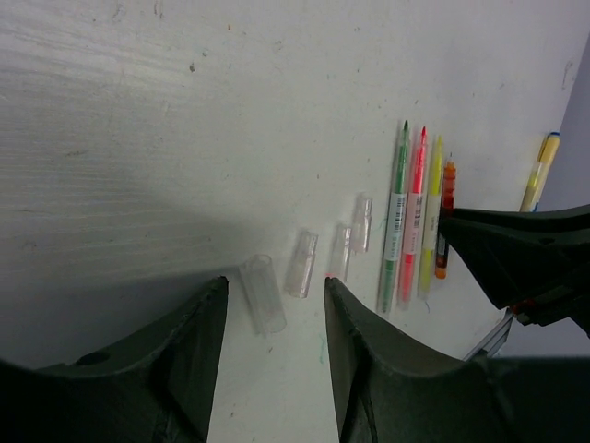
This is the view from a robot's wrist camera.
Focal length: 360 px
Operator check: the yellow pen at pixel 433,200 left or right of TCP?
Right.
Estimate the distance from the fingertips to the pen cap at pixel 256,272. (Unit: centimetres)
2.1 centimetres.
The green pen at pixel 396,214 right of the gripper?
Yes.
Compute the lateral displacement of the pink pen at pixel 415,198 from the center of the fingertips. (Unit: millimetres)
Right by 90 millimetres.
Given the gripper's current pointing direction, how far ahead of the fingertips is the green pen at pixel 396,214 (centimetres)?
8.2 centimetres.
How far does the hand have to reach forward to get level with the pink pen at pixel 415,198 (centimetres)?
10.1 centimetres.
